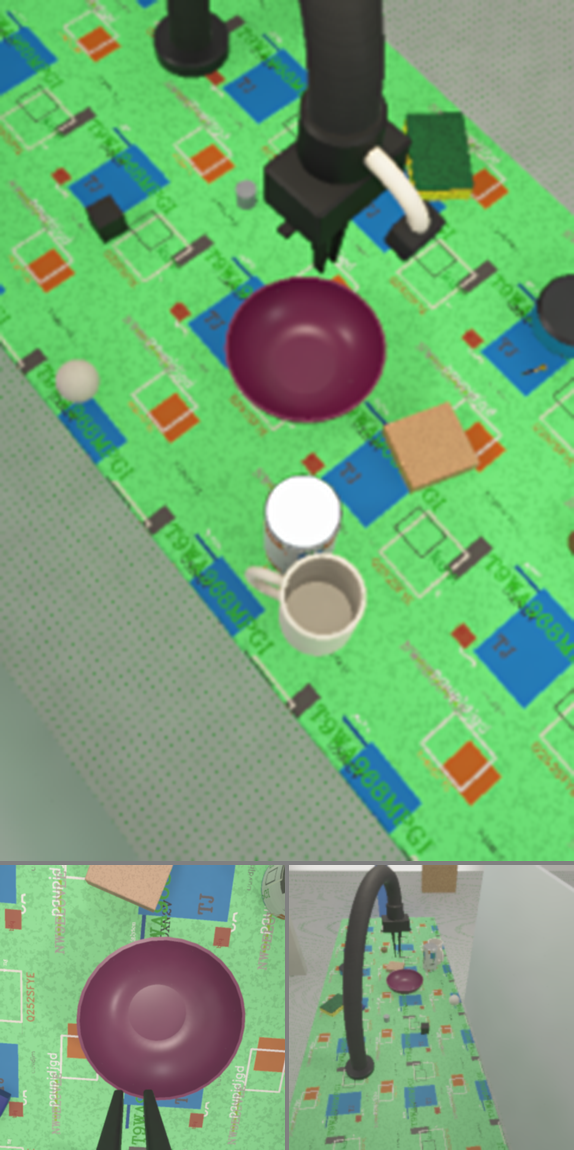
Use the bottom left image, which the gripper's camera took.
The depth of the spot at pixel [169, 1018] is 0.298 metres.
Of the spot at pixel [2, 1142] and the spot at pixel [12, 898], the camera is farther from the spot at pixel [2, 1142].
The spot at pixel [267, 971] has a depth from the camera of 0.295 metres.
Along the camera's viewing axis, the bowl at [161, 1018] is 0.298 metres out.
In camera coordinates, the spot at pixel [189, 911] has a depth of 0.280 metres.
